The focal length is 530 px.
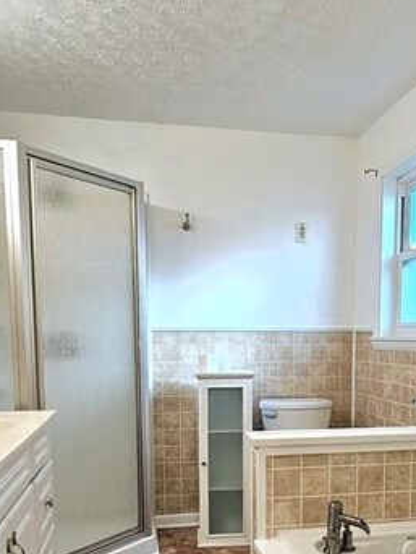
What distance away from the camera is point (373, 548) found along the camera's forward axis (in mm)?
1468

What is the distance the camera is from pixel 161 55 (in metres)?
2.58

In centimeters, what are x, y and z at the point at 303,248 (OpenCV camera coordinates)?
(62, -13, 337)

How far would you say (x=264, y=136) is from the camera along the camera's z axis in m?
3.42

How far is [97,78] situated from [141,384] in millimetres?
1491

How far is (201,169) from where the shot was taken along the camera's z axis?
132 inches

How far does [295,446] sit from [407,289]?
5.07 feet

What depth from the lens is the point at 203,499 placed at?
2782mm

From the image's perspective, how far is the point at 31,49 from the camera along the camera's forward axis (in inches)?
102

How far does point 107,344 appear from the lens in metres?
2.72

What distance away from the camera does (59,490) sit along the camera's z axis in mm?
2376

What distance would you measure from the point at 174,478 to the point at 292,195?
6.20ft

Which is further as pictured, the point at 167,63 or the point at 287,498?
the point at 167,63

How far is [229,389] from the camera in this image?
2951 millimetres

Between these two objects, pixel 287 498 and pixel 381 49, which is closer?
pixel 287 498

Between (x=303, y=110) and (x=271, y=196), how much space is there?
516mm

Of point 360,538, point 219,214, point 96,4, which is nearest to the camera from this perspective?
point 360,538

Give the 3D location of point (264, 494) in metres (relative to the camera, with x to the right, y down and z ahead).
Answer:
(0.19, 0.74, 1.63)

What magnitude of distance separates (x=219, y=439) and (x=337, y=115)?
1939mm

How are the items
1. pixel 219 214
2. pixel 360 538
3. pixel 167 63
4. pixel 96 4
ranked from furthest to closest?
pixel 219 214 → pixel 167 63 → pixel 96 4 → pixel 360 538

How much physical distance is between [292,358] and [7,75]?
81.4 inches

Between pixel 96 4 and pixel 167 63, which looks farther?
pixel 167 63

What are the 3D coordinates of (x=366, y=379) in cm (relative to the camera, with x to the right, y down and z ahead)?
(98, 65, 306)
